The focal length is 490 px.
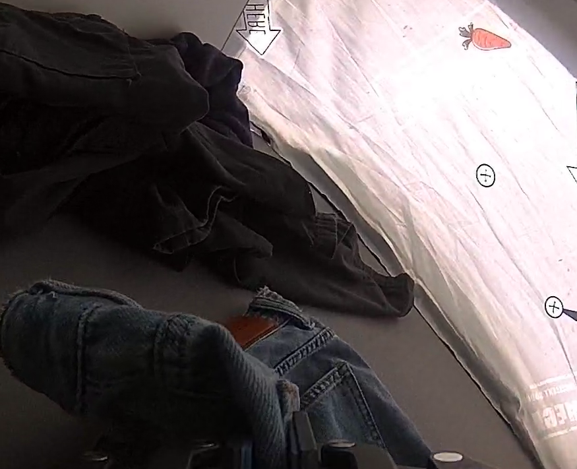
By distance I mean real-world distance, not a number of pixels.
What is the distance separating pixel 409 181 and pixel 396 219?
5.6 centimetres

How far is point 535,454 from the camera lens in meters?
0.544

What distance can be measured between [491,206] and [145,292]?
0.445 meters

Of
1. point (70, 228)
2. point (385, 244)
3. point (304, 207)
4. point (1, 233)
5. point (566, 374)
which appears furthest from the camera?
point (385, 244)

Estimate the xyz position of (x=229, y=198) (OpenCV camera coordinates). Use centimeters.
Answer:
(-5.3, -3.2, 43.8)

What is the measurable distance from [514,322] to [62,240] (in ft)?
1.772

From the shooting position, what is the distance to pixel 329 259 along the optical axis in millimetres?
526

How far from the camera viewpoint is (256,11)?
652 mm

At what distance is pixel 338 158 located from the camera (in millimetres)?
717

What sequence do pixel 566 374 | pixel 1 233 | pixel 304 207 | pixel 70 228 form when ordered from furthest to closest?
pixel 566 374, pixel 304 207, pixel 70 228, pixel 1 233

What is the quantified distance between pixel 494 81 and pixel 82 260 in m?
0.516

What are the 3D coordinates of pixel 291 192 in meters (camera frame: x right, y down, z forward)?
(0.003, -0.040, 0.464)

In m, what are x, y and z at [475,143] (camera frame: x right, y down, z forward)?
(0.240, -0.123, 0.601)

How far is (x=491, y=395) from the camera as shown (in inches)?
22.99

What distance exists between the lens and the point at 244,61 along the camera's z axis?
0.698m

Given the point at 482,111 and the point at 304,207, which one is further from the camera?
the point at 482,111

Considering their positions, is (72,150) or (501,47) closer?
(72,150)

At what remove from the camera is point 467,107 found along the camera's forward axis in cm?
59.8

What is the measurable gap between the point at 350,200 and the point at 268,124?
0.550 ft

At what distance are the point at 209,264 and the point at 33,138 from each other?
0.198m

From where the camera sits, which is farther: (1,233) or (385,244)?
(385,244)

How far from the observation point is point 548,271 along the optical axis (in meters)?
0.560

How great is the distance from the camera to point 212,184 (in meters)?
0.411
